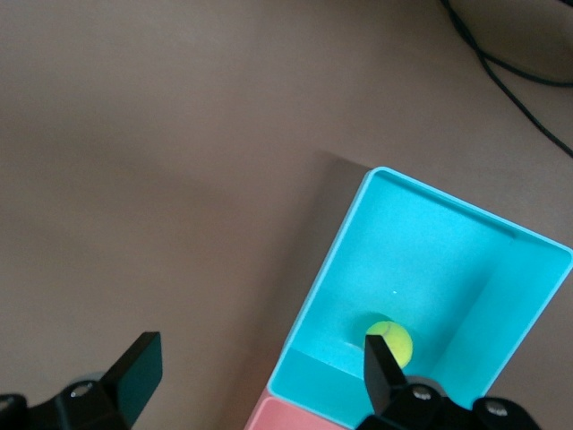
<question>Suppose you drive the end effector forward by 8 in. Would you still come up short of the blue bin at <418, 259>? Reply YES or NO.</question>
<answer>YES</answer>
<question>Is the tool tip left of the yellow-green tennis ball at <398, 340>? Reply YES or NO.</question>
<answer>YES</answer>
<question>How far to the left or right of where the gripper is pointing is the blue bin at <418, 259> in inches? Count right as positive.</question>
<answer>7.9</answer>
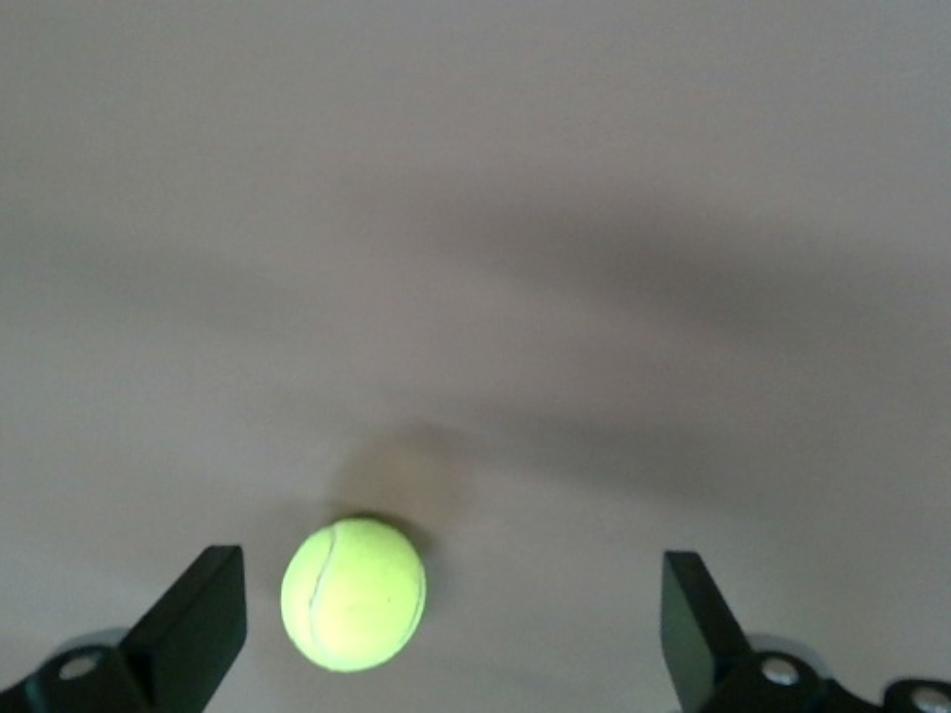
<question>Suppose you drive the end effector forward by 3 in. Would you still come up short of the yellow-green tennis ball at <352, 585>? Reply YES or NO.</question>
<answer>YES</answer>
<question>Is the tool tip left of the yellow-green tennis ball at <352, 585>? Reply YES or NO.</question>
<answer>NO</answer>
